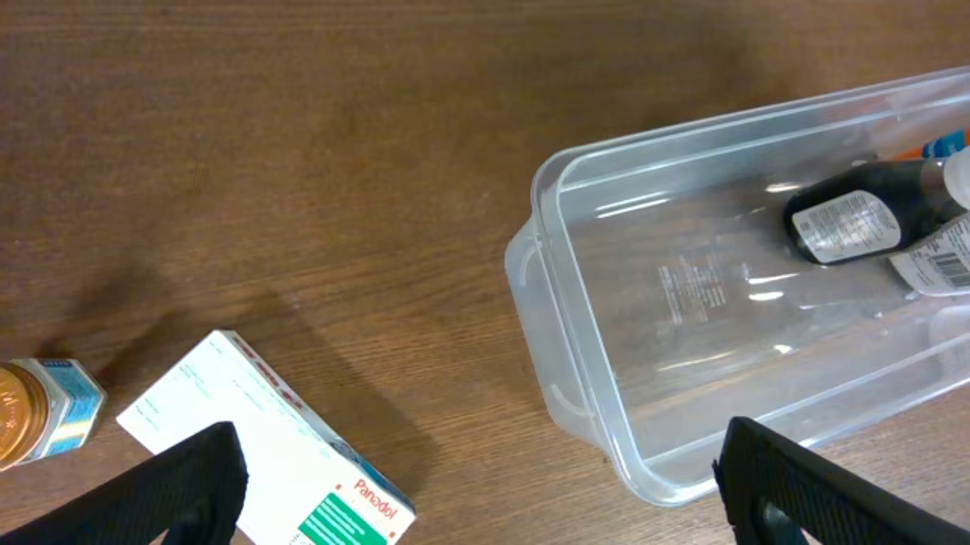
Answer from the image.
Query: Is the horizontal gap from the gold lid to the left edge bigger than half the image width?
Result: no
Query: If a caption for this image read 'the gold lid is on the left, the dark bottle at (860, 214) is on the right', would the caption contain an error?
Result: no
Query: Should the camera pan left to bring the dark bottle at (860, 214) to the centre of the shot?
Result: no
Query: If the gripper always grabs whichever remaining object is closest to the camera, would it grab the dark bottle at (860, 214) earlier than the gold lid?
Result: no
